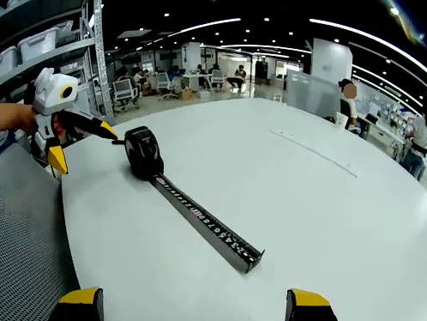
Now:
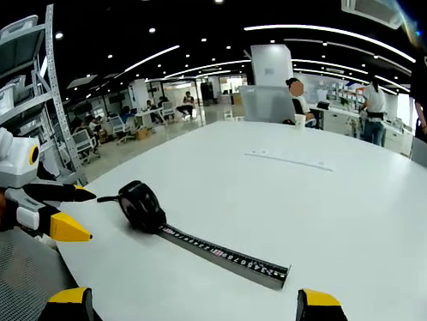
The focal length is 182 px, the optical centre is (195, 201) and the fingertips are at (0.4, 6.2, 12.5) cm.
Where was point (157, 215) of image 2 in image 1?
[154, 163]
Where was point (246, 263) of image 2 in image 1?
[219, 232]
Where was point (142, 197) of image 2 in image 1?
[142, 141]
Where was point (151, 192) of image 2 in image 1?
[153, 139]
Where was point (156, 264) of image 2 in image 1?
[140, 212]
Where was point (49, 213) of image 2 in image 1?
[51, 144]
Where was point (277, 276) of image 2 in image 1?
[246, 257]
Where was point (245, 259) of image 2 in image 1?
[220, 228]
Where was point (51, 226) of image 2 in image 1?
[48, 156]
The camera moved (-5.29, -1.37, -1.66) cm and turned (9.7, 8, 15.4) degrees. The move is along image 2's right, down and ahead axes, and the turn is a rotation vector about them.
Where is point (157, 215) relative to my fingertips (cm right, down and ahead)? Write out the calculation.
Same point in image 1: (154, 163)
Lens distortion: small
Corrected for the turn = (154, 163) rotated by (-9.7, -8, -15.4) degrees = (123, 209)
Disparity in x = 123 - 157 = -34 px
Pixels from centre = 123 - 195 = -72 px
Depth = (focal length · move right - pixels from centre · move ahead) / disparity = (182 · (-5.29) - (-72) · (-1.66)) / (-34) = (-962.78 - 119.52) / (-34) = -1082.3 / (-34) = 31.8 cm
Right of the camera ≈ -6.8 cm
Down from the camera ≈ 2.5 cm
Offset = (right, down, depth) - fingertips = (-6.8, 2.5, 31.8) - (0.4, 6.2, 12.5) = (-7.2, -3.7, 19.3) cm
Would closing now pinch that exact spot? no
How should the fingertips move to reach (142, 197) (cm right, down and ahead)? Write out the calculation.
Same point in image 1: (142, 141)
Lens distortion: too large to triangulate
Depth by eye ≈ 29.2 cm
Right of the camera ≈ -8.7 cm
Down from the camera ≈ -0.7 cm
Offset = (right, down, depth) - fingertips = (-8.7, -0.7, 29.2) - (0.4, 6.2, 12.5) = (-9.1, -6.9, 16.7) cm
Would closing now pinch that exact spot? no
